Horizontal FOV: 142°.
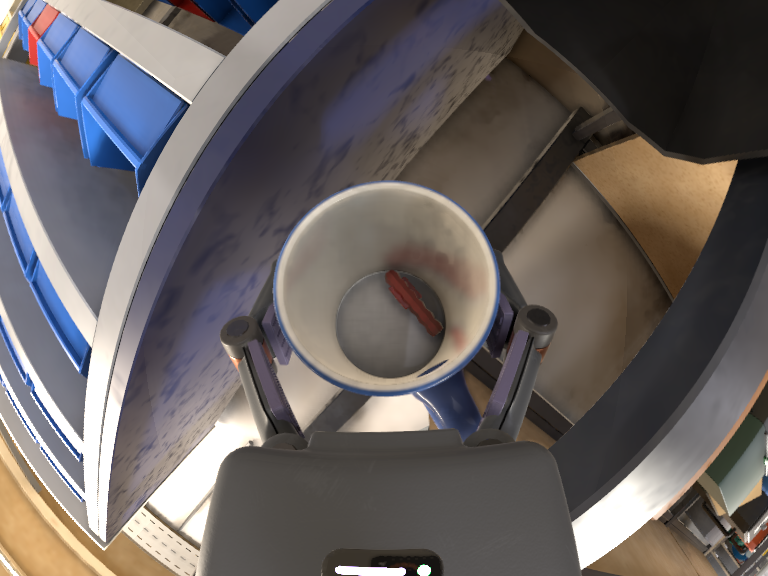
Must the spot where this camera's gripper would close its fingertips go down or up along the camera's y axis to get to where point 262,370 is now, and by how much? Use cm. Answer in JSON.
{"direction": "down", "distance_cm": 2.7}

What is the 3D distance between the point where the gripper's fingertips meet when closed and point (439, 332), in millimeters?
66

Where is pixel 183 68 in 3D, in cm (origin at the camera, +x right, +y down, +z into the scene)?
(-12.4, -13.5, 12.8)

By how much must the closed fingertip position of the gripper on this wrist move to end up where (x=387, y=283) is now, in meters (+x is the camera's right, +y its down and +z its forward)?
(0.001, 0.000, 0.053)

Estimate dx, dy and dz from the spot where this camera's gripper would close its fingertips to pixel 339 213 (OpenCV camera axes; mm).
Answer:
(-19, -28, -14)

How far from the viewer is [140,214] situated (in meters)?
0.14

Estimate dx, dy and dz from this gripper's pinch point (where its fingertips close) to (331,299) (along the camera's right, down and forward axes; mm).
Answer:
(-31, 9, 38)

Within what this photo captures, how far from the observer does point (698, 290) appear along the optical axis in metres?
0.09

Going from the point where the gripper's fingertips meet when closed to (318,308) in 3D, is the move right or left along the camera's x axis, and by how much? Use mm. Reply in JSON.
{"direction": "left", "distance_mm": 34}

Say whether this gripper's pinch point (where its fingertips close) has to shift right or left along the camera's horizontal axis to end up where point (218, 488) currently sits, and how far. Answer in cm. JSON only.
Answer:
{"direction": "left", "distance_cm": 3.4}

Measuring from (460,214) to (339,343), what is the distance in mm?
112

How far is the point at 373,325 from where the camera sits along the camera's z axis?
0.619 ft

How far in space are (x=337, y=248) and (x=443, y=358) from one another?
0.231 feet

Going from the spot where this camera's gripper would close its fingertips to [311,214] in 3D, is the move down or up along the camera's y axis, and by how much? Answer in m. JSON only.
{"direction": "up", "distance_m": 0.025}

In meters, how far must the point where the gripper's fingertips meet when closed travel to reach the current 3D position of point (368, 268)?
0.05

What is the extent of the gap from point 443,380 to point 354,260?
0.09 metres

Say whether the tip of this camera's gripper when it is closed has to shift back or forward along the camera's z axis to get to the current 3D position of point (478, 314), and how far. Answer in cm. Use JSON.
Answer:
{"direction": "back", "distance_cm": 2.6}

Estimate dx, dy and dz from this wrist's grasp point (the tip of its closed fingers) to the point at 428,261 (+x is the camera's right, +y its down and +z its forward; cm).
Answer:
(2.3, -1.2, 2.9)

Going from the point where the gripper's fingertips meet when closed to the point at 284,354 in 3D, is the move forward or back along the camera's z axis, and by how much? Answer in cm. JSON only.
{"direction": "back", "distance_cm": 2.3}

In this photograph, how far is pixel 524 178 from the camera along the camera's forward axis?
592 mm
